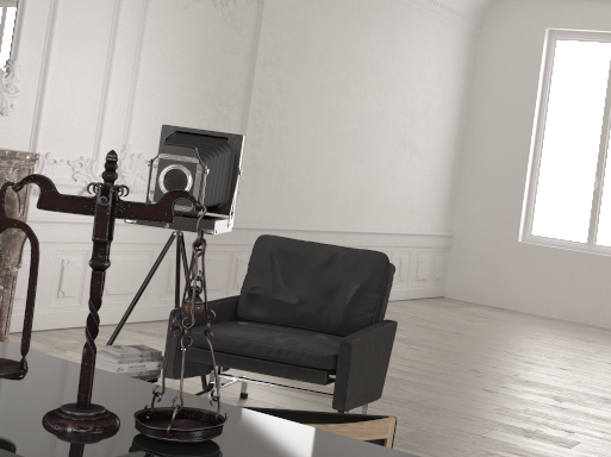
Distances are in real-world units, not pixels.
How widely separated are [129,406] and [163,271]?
21.6 ft

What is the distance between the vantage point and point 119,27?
776 centimetres

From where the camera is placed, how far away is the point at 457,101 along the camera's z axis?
12.7 meters

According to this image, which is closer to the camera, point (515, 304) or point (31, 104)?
point (31, 104)

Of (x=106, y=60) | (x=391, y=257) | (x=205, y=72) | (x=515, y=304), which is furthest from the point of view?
(x=515, y=304)

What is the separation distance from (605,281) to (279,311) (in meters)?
7.04

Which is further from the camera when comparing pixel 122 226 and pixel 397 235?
pixel 397 235

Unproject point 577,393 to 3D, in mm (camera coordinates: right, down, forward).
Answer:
(1991, 1210, 7694)

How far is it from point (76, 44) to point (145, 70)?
0.73 meters

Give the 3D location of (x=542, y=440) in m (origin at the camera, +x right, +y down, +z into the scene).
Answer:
(1.37, 1.22, 6.08)

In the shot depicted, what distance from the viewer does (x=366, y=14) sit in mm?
10643

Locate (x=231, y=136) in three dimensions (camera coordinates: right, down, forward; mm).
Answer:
(-444, -561, 6417)

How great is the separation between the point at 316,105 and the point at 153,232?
245 cm

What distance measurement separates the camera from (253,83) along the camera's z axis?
362 inches

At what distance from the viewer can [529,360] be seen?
29.4ft

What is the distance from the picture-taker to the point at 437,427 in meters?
6.11

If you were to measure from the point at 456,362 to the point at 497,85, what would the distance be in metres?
5.34

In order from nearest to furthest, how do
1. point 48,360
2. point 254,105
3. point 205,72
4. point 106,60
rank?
point 48,360 → point 106,60 → point 205,72 → point 254,105

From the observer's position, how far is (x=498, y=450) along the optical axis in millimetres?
5748

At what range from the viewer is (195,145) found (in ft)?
20.6

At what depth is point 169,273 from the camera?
8692 millimetres

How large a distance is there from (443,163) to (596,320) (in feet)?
8.45

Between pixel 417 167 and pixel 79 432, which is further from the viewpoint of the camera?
pixel 417 167
